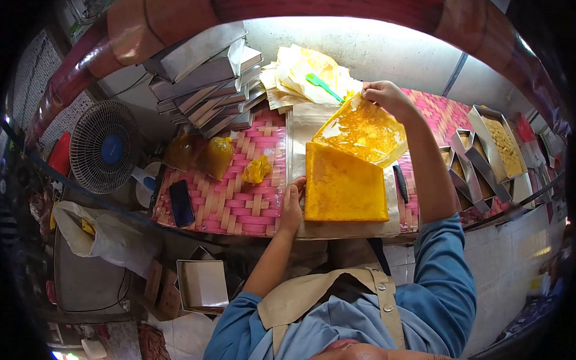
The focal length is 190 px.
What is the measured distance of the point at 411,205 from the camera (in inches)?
18.59

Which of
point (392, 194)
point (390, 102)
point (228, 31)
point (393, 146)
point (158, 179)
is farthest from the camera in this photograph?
point (158, 179)

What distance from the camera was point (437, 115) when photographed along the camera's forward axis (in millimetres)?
601

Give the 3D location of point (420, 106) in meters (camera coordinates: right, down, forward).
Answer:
(0.562, -0.313, 0.626)

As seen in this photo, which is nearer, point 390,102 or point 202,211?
point 390,102

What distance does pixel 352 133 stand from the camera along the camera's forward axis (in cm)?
43.1

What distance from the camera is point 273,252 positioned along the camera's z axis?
0.399 m

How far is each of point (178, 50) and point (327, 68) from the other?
21.86 inches

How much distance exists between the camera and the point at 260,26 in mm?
542

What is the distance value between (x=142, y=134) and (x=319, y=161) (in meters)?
1.597

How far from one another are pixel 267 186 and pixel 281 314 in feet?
1.160

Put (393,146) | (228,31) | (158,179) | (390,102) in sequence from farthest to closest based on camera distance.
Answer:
(158,179), (393,146), (228,31), (390,102)

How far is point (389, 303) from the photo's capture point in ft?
0.660

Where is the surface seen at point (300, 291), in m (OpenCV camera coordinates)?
(0.021, 0.196, 0.295)

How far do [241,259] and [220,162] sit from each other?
523mm

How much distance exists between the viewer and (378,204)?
451 millimetres

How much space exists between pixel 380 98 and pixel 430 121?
521mm

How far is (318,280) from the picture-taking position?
321 mm

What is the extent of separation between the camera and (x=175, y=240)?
1067 mm

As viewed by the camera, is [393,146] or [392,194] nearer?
[393,146]

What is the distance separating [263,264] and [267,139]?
1.239ft

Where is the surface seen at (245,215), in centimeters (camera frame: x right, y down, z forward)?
(-11.5, 9.8, 50.6)

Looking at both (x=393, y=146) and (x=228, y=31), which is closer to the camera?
(x=228, y=31)
